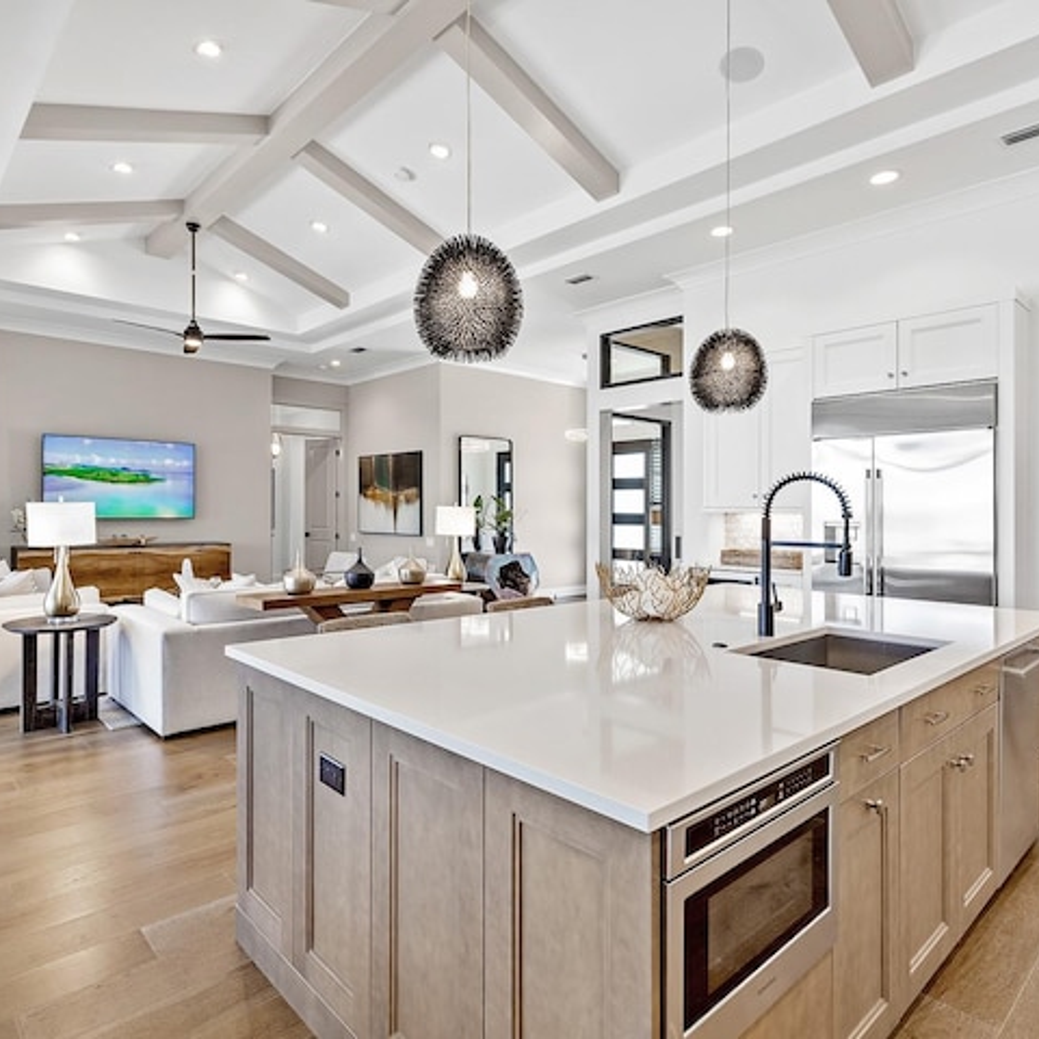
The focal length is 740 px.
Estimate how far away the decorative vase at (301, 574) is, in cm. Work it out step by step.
Endpoints: (299, 553), (299, 595)
Physical size ≈ 25.5 cm
Size in the image = 595 - 553 = 42 px
Distance from the camera = focal length · physical size / size in the image = 740 · 25.5 / 42 = 449.3 cm
